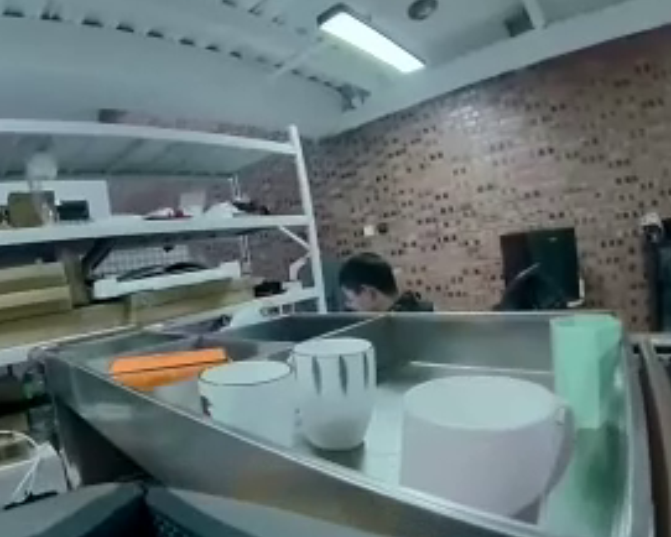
Point to any mugs.
(335, 394)

Which is at a greater distance from the camera, the surface at (456, 122) or the surface at (330, 248)? Reply in plain English.
The farther one is the surface at (330, 248).

What distance is the surface at (362, 461) from the camera at? Reply in plain English.
I'd say 12.1 in.

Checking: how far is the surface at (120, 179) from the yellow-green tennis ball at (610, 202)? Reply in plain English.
I can't tell, because I don't see any yellow-green tennis ball.

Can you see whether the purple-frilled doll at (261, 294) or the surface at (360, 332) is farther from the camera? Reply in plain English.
I can't answer that: there isn't a purple-frilled doll in the photo.

